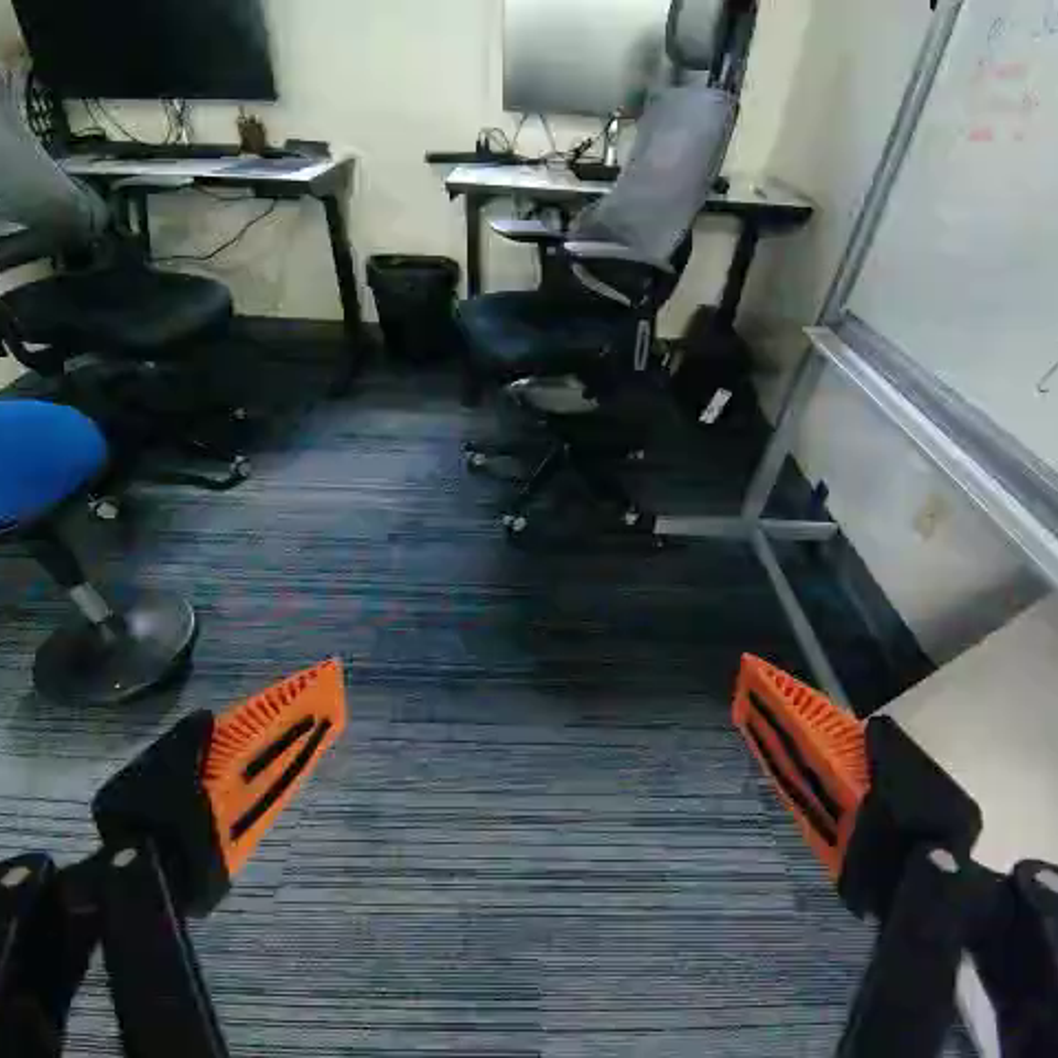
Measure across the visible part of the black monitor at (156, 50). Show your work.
Real size: about 84.3 cm
Edges: (27, 50), (270, 50)
Size in the image = 270 - 27 = 243 px
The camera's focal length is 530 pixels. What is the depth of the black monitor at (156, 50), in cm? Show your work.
Distance from the camera = focal length * real size / size in the image = 530 * 84.3 / 243 = 183.9 cm
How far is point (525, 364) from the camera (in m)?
1.269
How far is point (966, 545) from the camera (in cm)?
109.1
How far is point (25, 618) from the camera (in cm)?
124.0
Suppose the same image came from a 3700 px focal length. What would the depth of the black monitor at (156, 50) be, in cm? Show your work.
Distance from the camera = focal length * real size / size in the image = 3700 * 84.3 / 243 = 1283.6 cm
